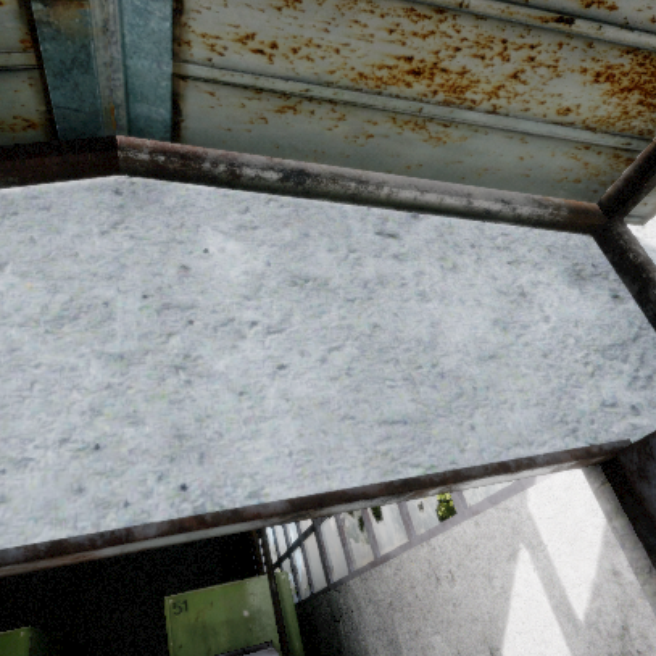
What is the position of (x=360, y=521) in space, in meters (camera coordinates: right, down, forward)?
(1.52, 9.57, 25.07)

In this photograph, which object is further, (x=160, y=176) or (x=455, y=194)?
(x=455, y=194)

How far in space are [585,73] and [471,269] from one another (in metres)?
0.55

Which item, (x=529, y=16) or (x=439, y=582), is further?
(x=439, y=582)

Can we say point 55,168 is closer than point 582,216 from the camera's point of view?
Yes

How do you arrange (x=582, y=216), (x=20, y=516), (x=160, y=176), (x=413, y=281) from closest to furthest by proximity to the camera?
(x=20, y=516) < (x=160, y=176) < (x=413, y=281) < (x=582, y=216)

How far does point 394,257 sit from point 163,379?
2.51ft

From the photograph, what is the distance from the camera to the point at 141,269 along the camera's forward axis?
4.22 feet

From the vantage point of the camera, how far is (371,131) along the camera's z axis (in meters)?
1.44

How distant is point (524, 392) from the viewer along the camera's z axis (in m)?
1.38

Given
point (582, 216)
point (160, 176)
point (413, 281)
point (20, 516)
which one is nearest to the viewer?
point (20, 516)

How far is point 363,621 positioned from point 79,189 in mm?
8351

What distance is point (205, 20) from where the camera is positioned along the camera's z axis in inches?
45.5

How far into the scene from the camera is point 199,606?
25.6ft

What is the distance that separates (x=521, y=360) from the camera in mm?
1443

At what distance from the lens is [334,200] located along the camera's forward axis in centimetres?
152

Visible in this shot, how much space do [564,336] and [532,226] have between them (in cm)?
37

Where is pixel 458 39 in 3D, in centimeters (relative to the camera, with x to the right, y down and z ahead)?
(30, -67, 126)

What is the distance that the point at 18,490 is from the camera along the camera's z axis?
0.93m

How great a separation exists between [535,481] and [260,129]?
3.94 m

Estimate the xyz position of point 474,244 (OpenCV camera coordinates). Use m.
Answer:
(0.45, -0.26, 1.67)

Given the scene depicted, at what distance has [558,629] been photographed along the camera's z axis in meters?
4.14

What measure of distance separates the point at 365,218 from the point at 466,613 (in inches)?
202
